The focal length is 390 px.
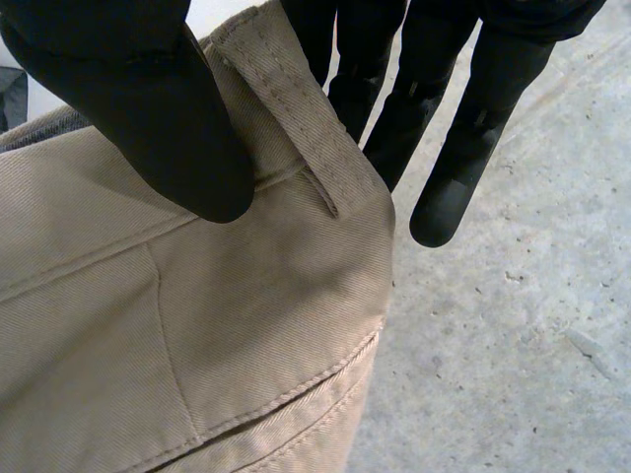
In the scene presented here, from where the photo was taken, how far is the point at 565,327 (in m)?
0.531

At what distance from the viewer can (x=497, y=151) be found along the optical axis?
62.8cm

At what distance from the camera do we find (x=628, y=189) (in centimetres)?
56.3

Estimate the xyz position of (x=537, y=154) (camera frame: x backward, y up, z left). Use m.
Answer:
(-0.612, 0.126, -0.358)

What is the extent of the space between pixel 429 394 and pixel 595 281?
0.923 feet

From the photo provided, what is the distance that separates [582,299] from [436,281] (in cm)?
19.6

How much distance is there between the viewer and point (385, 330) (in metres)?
0.587

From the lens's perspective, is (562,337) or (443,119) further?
(443,119)

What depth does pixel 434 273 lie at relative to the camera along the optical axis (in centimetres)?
59.6

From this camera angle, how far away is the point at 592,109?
611mm

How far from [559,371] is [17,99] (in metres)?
0.810

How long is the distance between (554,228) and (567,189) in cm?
6.6

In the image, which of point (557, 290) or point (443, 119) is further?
point (443, 119)

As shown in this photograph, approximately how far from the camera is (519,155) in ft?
2.030

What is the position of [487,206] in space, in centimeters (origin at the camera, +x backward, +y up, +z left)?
(-60.7, 4.2, -27.5)

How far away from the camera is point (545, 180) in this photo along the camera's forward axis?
597 millimetres
